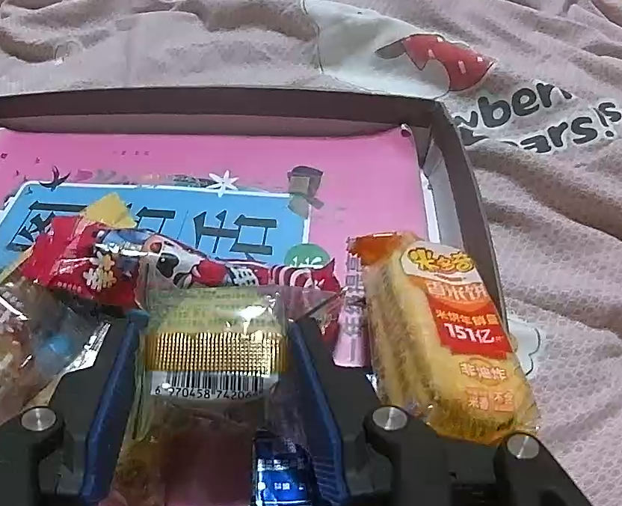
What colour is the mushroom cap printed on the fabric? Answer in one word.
Red
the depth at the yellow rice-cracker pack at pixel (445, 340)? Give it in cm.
12.5
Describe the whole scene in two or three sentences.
An open box with a pink and blue printed base sits on patterned fabric that looks like bedding. Several wrapped snacks are in the box, and a dark gripper reaches in from the bottom of the view. One clear packet with a gold band and a barcode is between its jaws.
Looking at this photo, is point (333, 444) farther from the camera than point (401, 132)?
no
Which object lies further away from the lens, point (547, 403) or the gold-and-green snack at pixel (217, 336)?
point (547, 403)
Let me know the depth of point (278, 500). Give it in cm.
11.0
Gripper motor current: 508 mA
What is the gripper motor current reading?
The gripper motor current is 508 mA.
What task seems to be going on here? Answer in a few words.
Picking up or placing a packaged snack
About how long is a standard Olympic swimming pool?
A standard Olympic swimming pool is 50 metres long.
